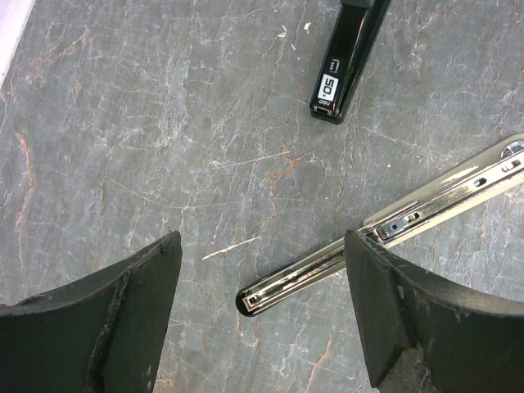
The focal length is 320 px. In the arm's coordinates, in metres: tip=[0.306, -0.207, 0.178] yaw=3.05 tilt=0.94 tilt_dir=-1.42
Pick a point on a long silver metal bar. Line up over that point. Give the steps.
Long silver metal bar: pixel (494, 171)
Where the gripper would land: (318, 223)
Gap right in the picture ~ 0.139 m
Gap up in the picture ~ 0.042 m
Picture right, in the arm's axes = (cos(yaw), sin(yaw)) = (cos(3.05), sin(3.05)) = (-0.996, 0.091)
Picture up, in the arm's axes = (-sin(yaw), cos(yaw)) = (-0.091, -0.996)
Move = gap right * picture right + gap up * picture up = 0.139 * (-0.996, 0.091) + 0.042 * (-0.091, -0.996) = (-0.142, -0.029) m
Target = tip + move = (0.306, -0.207) + (-0.142, -0.029) = (0.164, -0.236) m
Length of the move = sqrt((-0.142)**2 + (-0.029)**2) = 0.145 m
Already lined up (within 0.02 m)? 0.145 >= 0.02, so no
